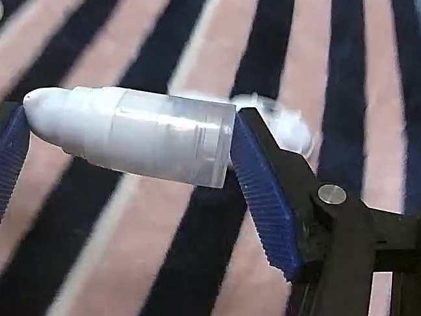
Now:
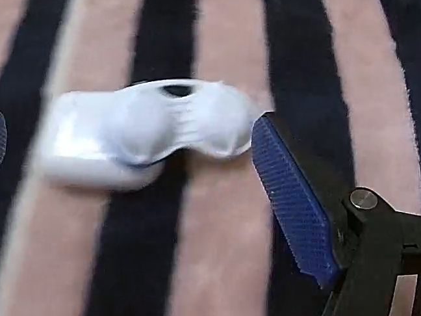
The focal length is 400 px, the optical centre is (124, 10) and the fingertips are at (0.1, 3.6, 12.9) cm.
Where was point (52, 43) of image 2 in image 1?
[177, 58]
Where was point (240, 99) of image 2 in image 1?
[304, 131]
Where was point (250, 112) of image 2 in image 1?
[309, 139]
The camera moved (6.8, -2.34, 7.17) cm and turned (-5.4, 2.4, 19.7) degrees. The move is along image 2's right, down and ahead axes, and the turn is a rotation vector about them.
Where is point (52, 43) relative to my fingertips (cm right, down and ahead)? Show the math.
Same point in image 1: (177, 58)
Lens distortion: small
With the camera's turn undone = (177, 58) rotated by (5.4, -2.4, -19.7) degrees = (167, 3)
Parallax in x = 167 − 52 = 115 px
Pixels from centre = 167 − 124 = 43 px
Depth = (focal length × move right − pixels from centre × move ahead) / parallax = (400 × 6.8 − 43 × 7.17) / 115 = (2720 − 308.31) / 115 = 2411.69 / 115 = 21.0 cm
Right of the camera = (x − centre x) × depth / focal length = (52 − 124) × 21.0 / 400 = -3.8 cm
Down from the camera = (y − centre y) × depth / focal length = (43 − 10) × 21.0 / 400 = 1.7 cm
Offset = (right, down, depth) − fingertips = (-3.8, 1.7, 21.0) − (0.1, 3.6, 12.9) = (-3.9, -1.9, 8.1) cm
If I closed now, would that point be between the fingertips? no
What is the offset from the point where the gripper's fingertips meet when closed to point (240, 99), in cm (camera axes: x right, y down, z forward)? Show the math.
Same point in image 1: (304, 131)
Lens distortion: significant, but it mostly cancels in the depth
With the camera's turn undone = (304, 131) rotated by (5.4, -2.4, -19.7) degrees = (304, 28)
Parallax in y = 28 − 99 = -71 px
Pixels from centre = 28 − 10 = 18 px
Depth = (focal length × move down − pixels from centre × move ahead) / parallax = (400 × (-2.34) − 18 × 7.17) / (-71) = (-936 − 129.06) / (-71) = -1065.06 / (-71) = 15.0 cm
Right of the camera ≈ 4.5 cm
Down from the camera ≈ 3.5 cm
Offset = (right, down, depth) − fingertips = (4.5, 3.5, 15.0) − (0.1, 3.6, 12.9) = (4.4, -0.1, 2.1) cm
If I closed now, would that point be between the fingertips? no
